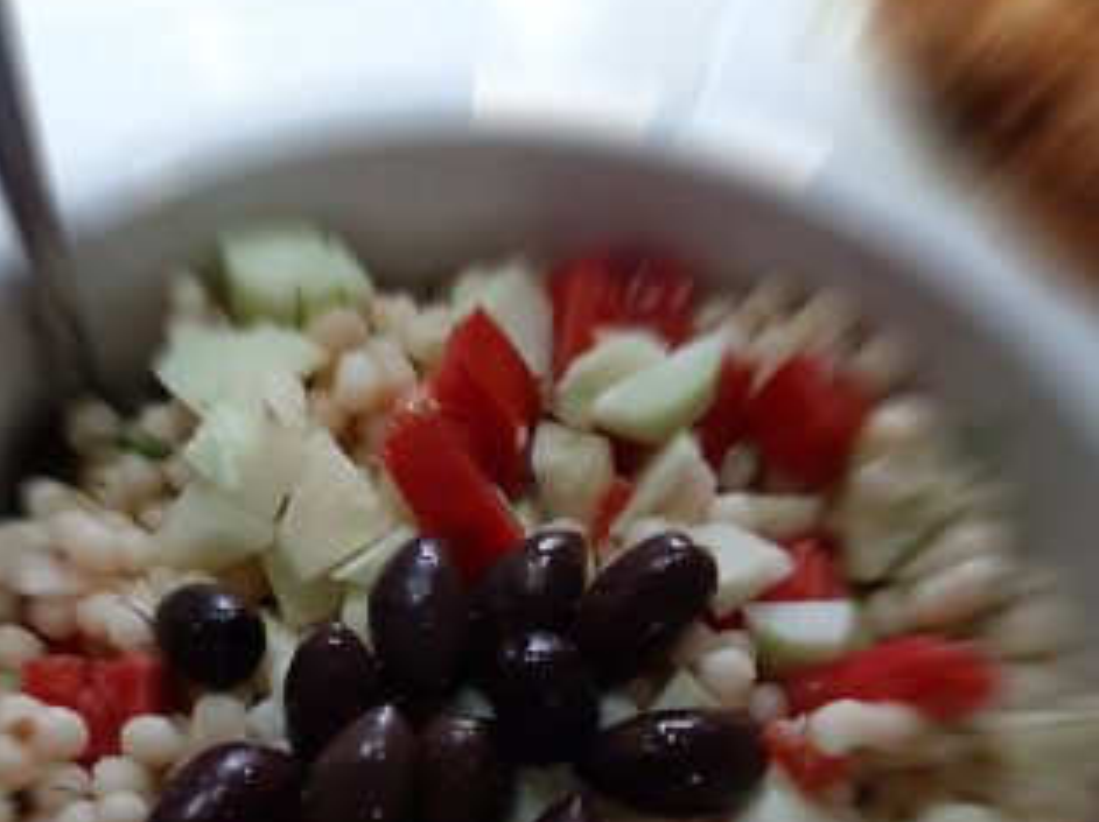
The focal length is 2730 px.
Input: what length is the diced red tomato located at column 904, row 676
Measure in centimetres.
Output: 2.3 centimetres
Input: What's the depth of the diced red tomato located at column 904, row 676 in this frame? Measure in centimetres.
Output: 29.2 centimetres
